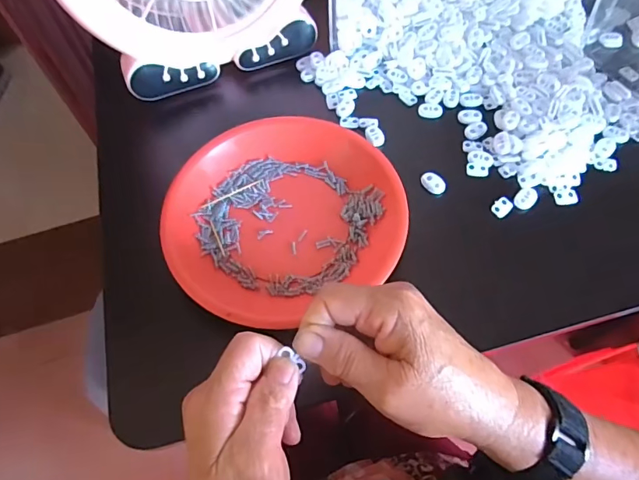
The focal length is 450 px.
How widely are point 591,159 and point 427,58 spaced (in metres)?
0.184

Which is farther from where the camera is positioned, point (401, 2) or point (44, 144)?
point (44, 144)

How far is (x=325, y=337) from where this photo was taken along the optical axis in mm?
251

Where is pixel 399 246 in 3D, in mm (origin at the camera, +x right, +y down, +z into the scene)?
(63, 5, 352)

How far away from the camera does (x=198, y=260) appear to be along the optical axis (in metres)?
0.366

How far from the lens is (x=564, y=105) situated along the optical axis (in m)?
0.428

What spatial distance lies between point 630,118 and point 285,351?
0.397m

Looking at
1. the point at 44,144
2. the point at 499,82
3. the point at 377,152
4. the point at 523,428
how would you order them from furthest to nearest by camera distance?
the point at 44,144 > the point at 499,82 > the point at 377,152 > the point at 523,428

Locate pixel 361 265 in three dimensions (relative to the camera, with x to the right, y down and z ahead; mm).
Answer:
(34, 20, 362)

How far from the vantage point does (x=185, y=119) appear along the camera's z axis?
0.500 m

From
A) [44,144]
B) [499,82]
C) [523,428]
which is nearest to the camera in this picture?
[523,428]

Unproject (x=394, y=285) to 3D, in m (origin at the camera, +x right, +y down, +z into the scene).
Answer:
(0.044, 0.027, 0.263)

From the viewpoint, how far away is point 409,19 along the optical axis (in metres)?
0.467

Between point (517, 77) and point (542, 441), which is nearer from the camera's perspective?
point (542, 441)

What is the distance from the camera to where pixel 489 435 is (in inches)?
9.52

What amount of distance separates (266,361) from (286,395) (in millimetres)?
23

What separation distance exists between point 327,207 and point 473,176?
5.42 inches

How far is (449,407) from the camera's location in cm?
23.4

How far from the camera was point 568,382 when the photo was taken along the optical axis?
67.4cm

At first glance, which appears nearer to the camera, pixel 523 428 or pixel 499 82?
pixel 523 428

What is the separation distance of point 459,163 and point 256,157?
0.616 ft

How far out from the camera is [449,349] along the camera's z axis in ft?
0.792

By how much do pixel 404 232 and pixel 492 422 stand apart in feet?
0.516
